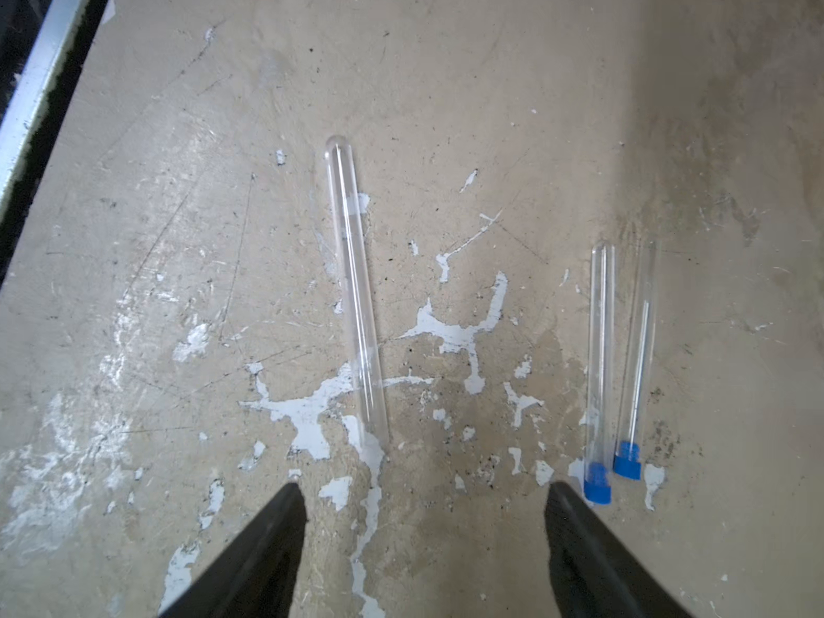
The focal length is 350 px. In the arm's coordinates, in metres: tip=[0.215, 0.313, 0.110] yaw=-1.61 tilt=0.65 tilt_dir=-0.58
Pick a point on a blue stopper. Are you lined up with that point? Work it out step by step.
Blue stopper: pixel (598, 490)
Going straight down, the gripper lands at: (357, 419)
Gap right in the picture ≈ 0.152 m
Gap up in the picture ≈ -0.049 m
Picture right, in the arm's axes = (cos(yaw), sin(yaw)) = (cos(-1.61), sin(-1.61)) = (-0.039, -0.999)
Picture up, in the arm's axes = (-sin(yaw), cos(yaw)) = (0.999, -0.039)
Move = gap right · picture right + gap up · picture up = 0.152 · (-0.039, -0.999) + (-0.049) · (0.999, -0.039) = (-0.055, -0.150) m
Goal = tip + move = (0.215, 0.313) + (-0.055, -0.150) = (0.160, 0.163) m
Length of the move = √((-0.055)² + (-0.150)²) = 0.160 m
Lined up (within 0.02 m)? 0.160 ≥ 0.02, so no
